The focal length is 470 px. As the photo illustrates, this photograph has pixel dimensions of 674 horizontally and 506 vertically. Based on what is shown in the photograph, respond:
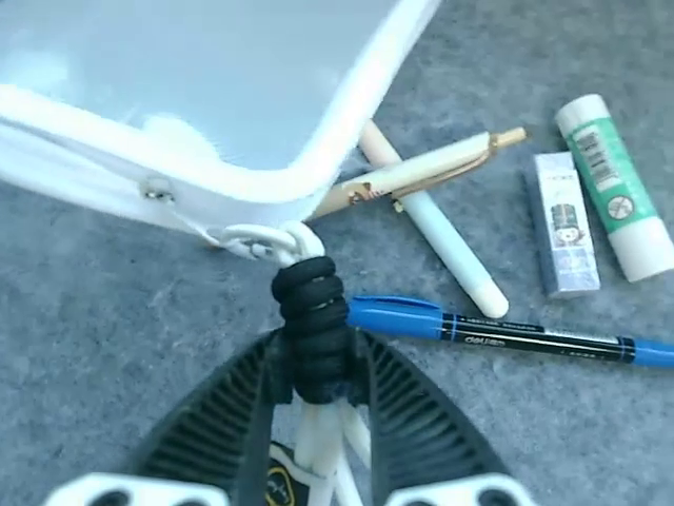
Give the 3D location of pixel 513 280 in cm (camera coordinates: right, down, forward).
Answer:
(7.0, 1.2, 20.4)

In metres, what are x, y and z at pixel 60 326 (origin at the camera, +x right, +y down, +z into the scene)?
(-0.126, 0.032, 0.208)

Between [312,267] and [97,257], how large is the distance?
141 mm

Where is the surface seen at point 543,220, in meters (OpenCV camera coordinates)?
(0.080, -0.013, 0.197)

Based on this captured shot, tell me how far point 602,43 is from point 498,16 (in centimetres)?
5.2

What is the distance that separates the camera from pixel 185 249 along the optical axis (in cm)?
21.4

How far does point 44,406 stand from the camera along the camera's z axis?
20.0 cm

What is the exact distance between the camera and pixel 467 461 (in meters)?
0.083

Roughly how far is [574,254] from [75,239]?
0.217 meters

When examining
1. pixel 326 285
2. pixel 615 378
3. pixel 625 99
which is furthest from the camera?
pixel 625 99

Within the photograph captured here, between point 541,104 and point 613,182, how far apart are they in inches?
2.11

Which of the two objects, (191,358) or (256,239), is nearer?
(256,239)

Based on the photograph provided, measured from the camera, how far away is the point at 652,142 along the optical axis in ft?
0.715

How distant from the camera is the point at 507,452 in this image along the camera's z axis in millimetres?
187

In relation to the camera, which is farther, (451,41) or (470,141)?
(451,41)

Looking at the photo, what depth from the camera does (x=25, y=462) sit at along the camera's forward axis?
19.4 centimetres

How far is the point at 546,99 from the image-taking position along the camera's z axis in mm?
226

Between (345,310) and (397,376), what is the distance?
0.90 inches

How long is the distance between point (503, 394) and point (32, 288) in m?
0.210

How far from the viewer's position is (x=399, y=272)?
0.207 meters

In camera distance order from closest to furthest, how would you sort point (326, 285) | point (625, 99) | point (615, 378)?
1. point (326, 285)
2. point (615, 378)
3. point (625, 99)

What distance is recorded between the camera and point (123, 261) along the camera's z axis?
0.214 metres

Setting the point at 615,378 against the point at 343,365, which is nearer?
the point at 343,365
